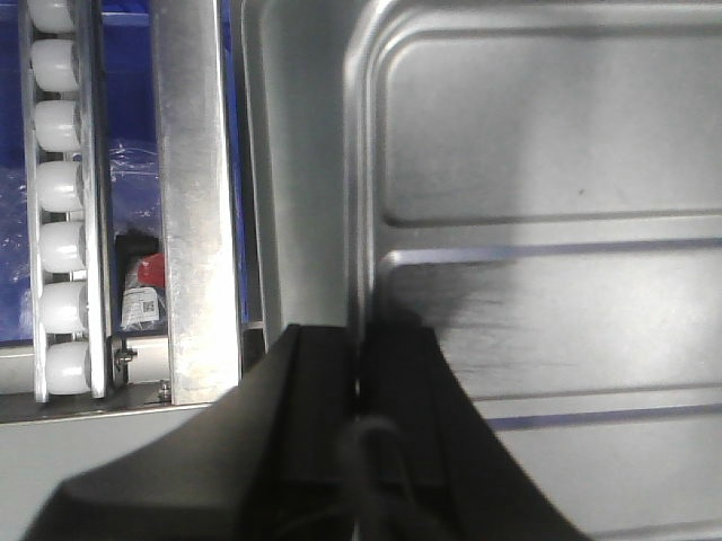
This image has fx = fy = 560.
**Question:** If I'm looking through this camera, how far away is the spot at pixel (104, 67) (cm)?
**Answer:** About 32cm

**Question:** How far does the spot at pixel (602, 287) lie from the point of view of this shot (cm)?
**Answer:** About 13cm

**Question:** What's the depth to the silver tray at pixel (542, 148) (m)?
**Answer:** About 0.12m

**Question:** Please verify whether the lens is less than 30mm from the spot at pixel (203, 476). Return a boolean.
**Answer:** False

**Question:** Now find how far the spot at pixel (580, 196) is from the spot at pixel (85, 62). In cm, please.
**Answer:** About 28cm

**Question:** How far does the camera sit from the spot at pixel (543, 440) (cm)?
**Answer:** About 14cm

